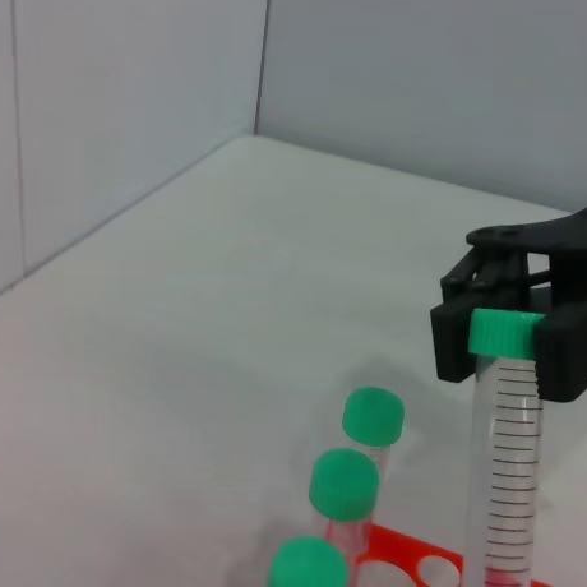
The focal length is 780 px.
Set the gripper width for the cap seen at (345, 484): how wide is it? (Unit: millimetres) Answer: 20 millimetres
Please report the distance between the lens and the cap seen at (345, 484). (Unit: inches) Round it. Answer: 9 inches
